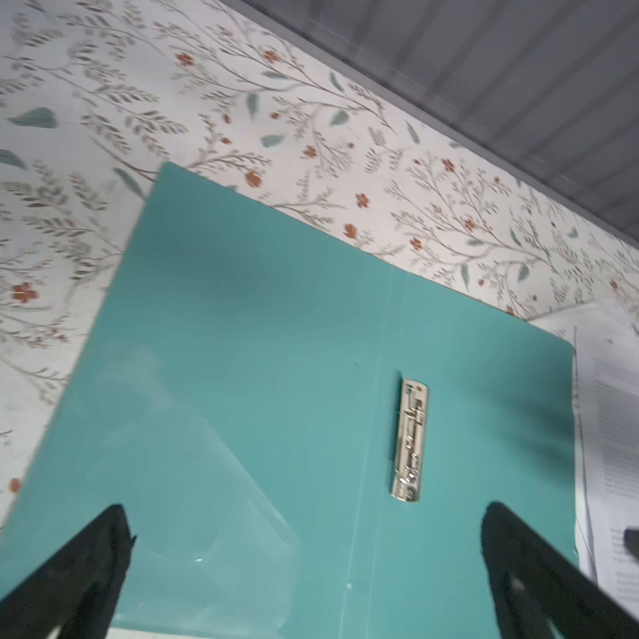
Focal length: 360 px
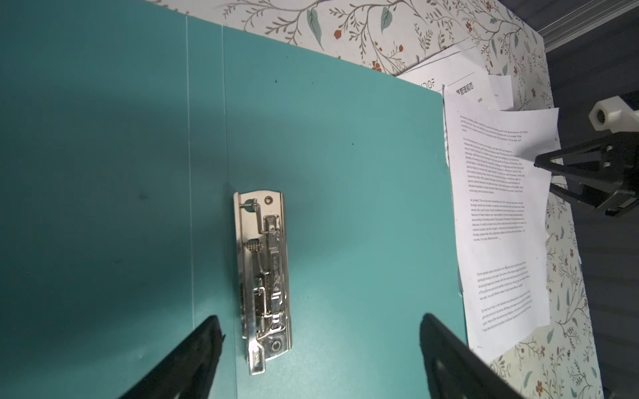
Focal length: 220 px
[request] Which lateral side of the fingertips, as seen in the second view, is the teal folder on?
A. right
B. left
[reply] B
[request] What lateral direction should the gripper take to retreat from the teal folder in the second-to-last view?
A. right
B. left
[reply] A
